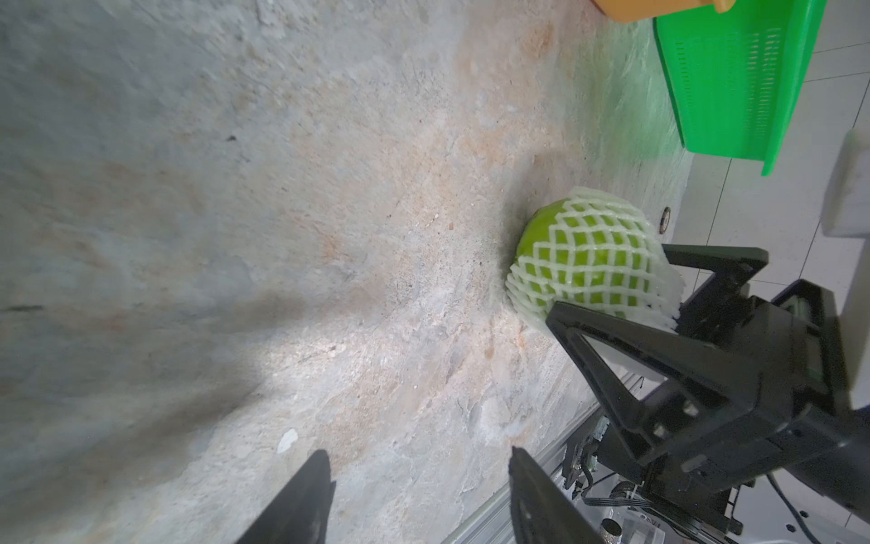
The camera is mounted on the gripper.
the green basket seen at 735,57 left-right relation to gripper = right
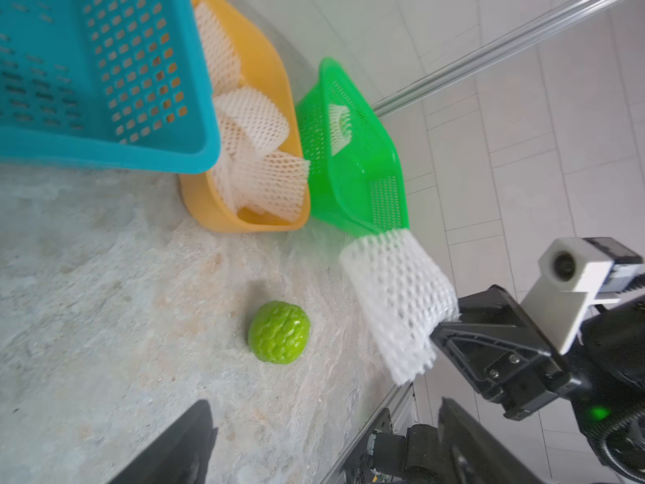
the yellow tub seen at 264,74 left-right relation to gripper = left
